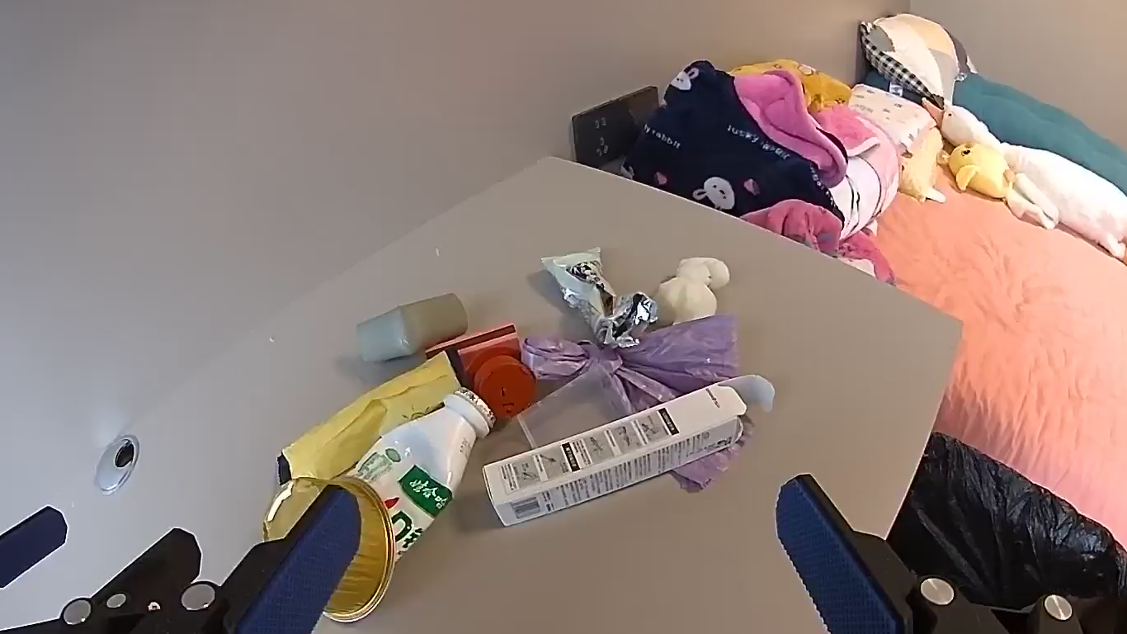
The white carton width?
3.6 centimeters
Can you estimate how far the silver wrapper located at (x=619, y=321) is from the black bin bag located at (x=972, y=522)?
39.8 centimeters
Could you check which is nearer to the camera, the white carton or the purple bag located at (x=679, y=358)?
the white carton
